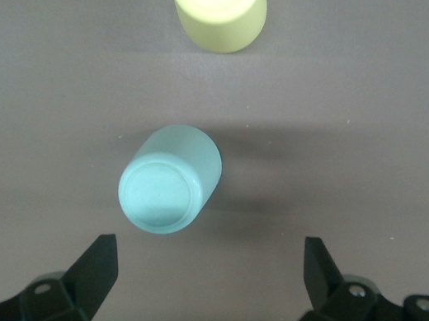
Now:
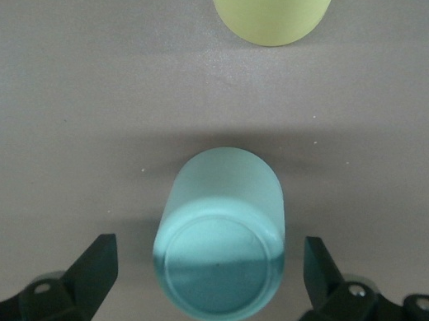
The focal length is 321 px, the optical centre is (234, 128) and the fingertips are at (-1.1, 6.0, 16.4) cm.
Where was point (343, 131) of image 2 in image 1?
[268, 119]
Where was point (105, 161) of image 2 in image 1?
[91, 129]
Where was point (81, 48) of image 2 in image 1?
[78, 43]
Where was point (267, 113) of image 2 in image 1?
[214, 102]
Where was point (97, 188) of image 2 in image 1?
[84, 149]
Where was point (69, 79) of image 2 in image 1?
[68, 65]
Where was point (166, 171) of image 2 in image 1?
[137, 139]
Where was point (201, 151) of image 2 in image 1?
[164, 126]
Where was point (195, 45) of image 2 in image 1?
[164, 47]
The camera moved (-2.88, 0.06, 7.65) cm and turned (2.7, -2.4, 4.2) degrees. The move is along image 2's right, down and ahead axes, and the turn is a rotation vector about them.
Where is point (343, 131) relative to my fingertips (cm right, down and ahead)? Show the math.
Match in image 1: (268, 119)
Lens distortion: small
Corrected for the turn = (268, 119) rotated by (-2.7, 2.4, -4.2) degrees = (281, 131)
Disparity in x = 281 − 343 = -62 px
Pixels from centre = 281 − 234 = 47 px
Depth = (focal length × move right − pixels from centre × move ahead) / disparity = (321 × (-2.88) − 47 × 7.65) / (-62) = (-924.48 − 359.55) / (-62) = -1284.03 / (-62) = 20.7 cm
Right of the camera = (x − centre x) × depth / focal length = (343 − 234) × 20.7 / 321 = 7.0 cm
Down from the camera = (y − centre y) × depth / focal length = (131 − 128) × 20.7 / 321 = 0.2 cm
Offset = (right, down, depth) − fingertips = (7.0, 0.2, 20.7) − (-1.1, 6.0, 16.4) = (8.1, -5.8, 4.3) cm
Would the fingertips close on that exact spot? no
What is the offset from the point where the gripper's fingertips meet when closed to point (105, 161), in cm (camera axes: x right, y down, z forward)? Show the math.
Match in image 1: (91, 129)
Lens distortion: small
Corrected for the turn = (91, 129) rotated by (-2.7, 2.4, -4.2) degrees = (108, 154)
Disparity in y = 154 − 161 = -7 px, too small to triangulate
Estimated depth ≈ 21.3 cm
Right of the camera = (x − centre x) × depth / focal length = (105 − 234) × 21.3 / 321 = -8.6 cm
Down from the camera = (y − centre y) × depth / focal length = (161 − 128) × 21.3 / 321 = 2.2 cm
Offset = (right, down, depth) − fingertips = (-8.6, 2.2, 21.3) − (-1.1, 6.0, 16.4) = (-7.5, -3.8, 4.9) cm
Would the fingertips close on that exact spot? no
